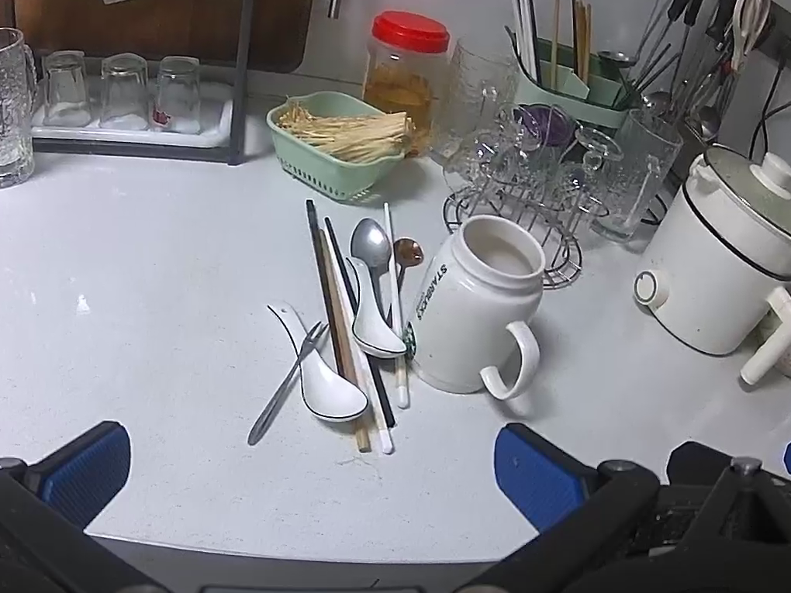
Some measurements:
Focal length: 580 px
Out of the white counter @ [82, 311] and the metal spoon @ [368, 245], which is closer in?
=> The white counter.
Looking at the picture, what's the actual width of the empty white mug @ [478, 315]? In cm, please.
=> About 9.2 cm.
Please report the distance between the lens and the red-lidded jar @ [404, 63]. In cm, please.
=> About 62.9 cm.
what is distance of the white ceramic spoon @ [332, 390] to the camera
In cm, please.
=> About 43.4 cm.
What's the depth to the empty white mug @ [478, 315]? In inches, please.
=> About 15.8 in.
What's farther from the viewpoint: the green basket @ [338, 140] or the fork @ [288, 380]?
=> The green basket.
